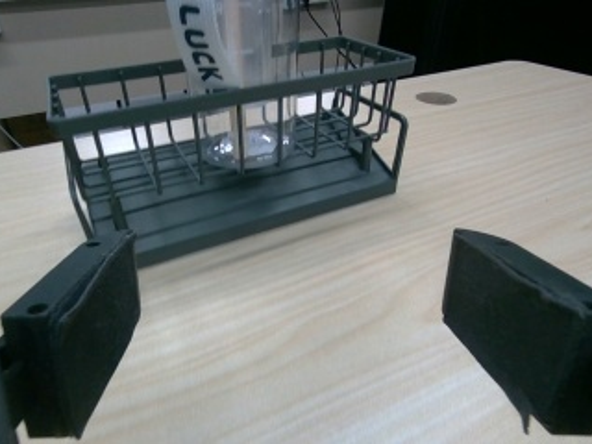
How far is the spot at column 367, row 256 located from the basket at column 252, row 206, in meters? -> I'd say 0.087 meters.
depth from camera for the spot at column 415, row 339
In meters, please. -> Maybe 0.219 meters.
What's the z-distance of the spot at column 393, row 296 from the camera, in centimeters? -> 24.4 centimeters from the camera.
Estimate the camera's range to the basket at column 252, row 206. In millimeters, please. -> Roughly 289 millimeters from the viewpoint.
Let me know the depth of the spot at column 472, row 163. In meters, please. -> Its depth is about 0.388 meters.
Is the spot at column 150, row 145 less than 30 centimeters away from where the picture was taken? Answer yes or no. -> yes
